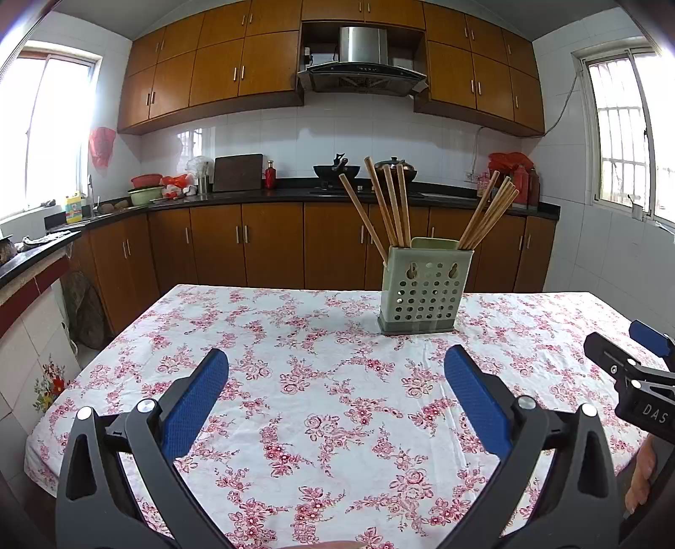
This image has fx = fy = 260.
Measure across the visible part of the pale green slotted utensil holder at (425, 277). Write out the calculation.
Real span: about 15.1 cm
Edge pixels: (419, 333), (431, 238)
Span in the image = sqrt((431 - 419)^2 + (333 - 238)^2) = 96 px
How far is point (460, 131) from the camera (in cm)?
176.1
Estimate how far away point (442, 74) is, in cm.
129.7
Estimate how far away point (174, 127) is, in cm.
171.3
